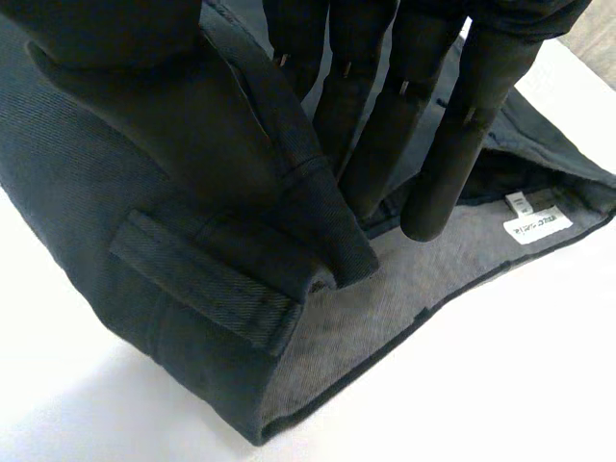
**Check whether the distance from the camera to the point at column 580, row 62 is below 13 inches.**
no

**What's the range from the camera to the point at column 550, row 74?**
19.6 inches

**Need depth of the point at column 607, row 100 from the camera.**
20.9 inches

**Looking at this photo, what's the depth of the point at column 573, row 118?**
17.6 inches

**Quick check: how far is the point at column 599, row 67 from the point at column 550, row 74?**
6.7 inches

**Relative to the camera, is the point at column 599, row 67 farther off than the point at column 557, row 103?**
yes

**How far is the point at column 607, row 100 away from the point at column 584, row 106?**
3.5 inches

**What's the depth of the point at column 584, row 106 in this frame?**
19.0 inches

